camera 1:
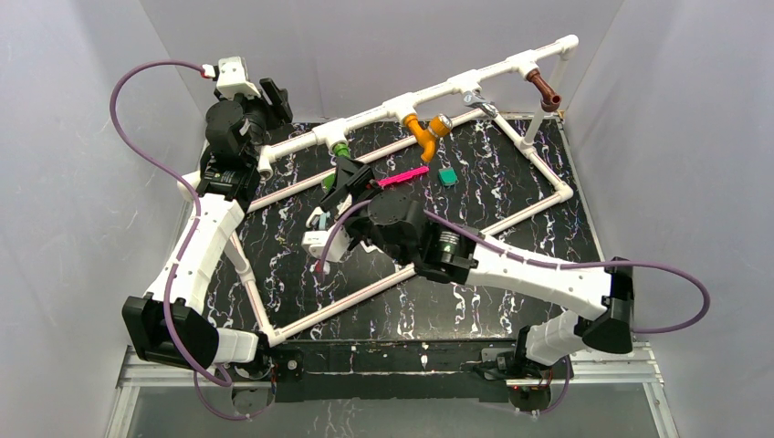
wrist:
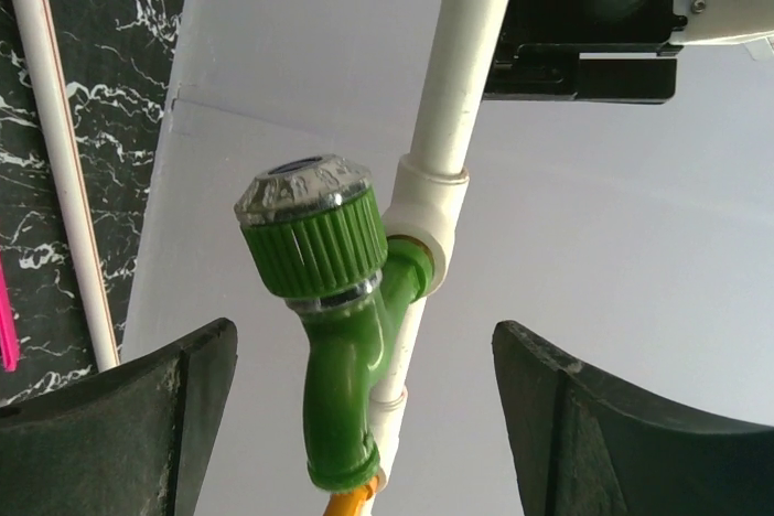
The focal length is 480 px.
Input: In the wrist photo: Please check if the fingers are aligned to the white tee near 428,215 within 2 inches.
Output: Yes
